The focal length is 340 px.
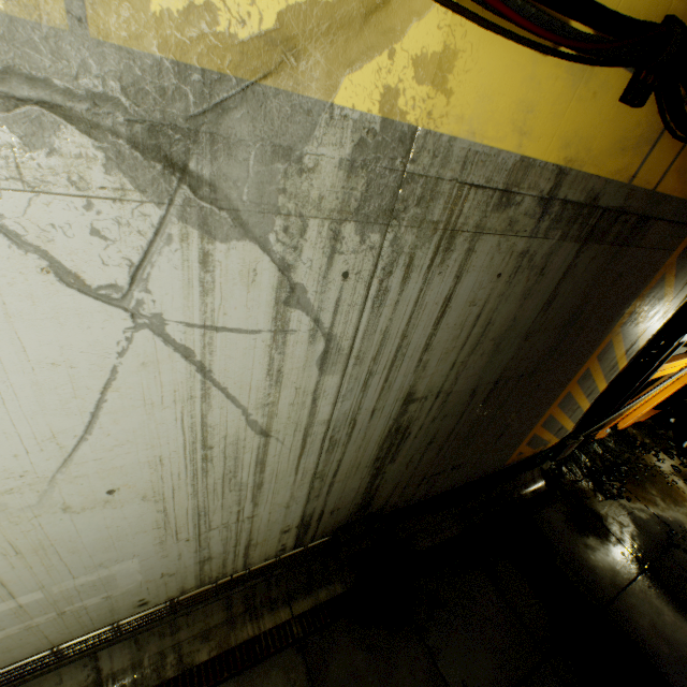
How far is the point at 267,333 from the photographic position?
202 cm

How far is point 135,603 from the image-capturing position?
324 cm

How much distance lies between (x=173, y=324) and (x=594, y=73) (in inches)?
106

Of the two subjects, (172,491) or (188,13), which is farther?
(172,491)

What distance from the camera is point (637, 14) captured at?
1.83 meters

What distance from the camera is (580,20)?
1653mm

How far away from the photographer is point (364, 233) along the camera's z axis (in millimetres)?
1899

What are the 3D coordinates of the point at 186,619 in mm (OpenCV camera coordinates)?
(-1789, 3145, 3908)

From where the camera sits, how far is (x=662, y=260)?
3820 millimetres

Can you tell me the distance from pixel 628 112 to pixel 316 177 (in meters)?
2.20

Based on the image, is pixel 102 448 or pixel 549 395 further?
pixel 549 395

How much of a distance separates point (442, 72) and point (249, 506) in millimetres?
3360

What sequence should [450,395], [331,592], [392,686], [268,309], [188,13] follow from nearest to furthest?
[188,13] → [268,309] → [450,395] → [392,686] → [331,592]

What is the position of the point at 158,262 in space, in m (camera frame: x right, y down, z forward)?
(-0.82, -0.36, 1.52)

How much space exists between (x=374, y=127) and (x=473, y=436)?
4.00 meters

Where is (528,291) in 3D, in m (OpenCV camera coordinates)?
(1.61, -0.45, 2.99)

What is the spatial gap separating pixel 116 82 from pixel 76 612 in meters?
3.89

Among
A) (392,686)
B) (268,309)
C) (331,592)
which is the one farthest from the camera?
(331,592)

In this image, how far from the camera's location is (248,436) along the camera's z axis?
8.21 ft

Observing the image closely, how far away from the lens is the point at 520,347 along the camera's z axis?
3559mm

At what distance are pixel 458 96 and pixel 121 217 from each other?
163 centimetres

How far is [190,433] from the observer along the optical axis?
2.23m

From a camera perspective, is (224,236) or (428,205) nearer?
(224,236)
